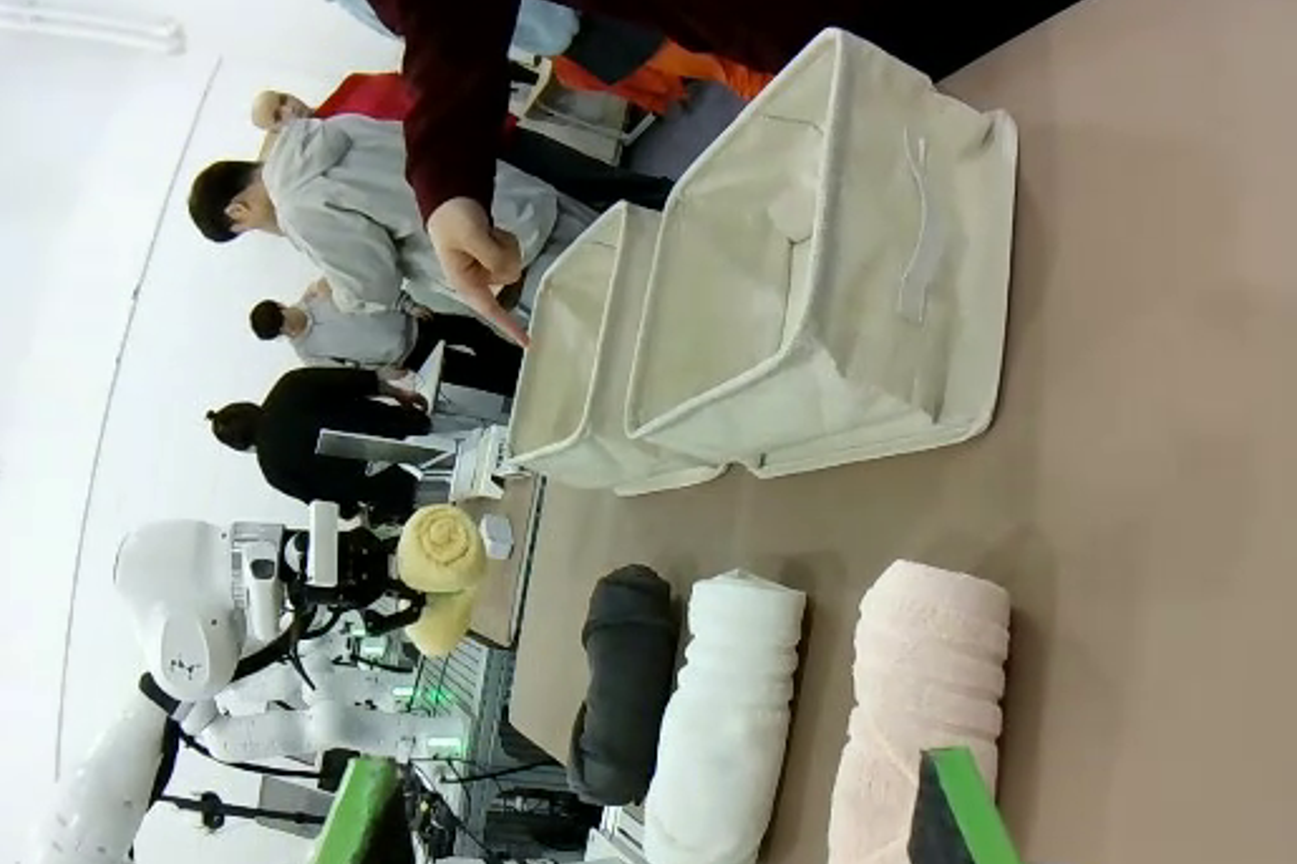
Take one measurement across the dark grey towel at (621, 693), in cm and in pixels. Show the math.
True size ≈ 21.2 cm
Edges: (606, 805), (640, 566)
Apparent size = √((640 − 606)² + (805 − 566)²) = 241 px
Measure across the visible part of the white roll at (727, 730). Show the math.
True size ≈ 8.1 cm
Edges: (666, 717), (784, 742)
Apparent size = √((784 − 666)² + (742 − 717)²) = 121 px
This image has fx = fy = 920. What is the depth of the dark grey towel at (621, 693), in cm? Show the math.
Distance = focal length × true size ÷ apparent size = 920 × 21.2 ÷ 241 = 80.9 cm
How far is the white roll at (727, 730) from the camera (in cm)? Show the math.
Distance = focal length × true size ÷ apparent size = 920 × 8.1 ÷ 121 = 61.6 cm
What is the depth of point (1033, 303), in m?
0.480
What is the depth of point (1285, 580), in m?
0.315
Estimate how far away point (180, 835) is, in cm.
362.7
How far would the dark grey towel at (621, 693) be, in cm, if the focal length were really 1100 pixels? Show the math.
Distance = focal length × true size ÷ apparent size = 1100 × 21.2 ÷ 241 = 96.8 cm
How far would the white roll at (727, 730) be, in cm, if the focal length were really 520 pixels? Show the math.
Distance = focal length × true size ÷ apparent size = 520 × 8.1 ÷ 121 = 34.8 cm
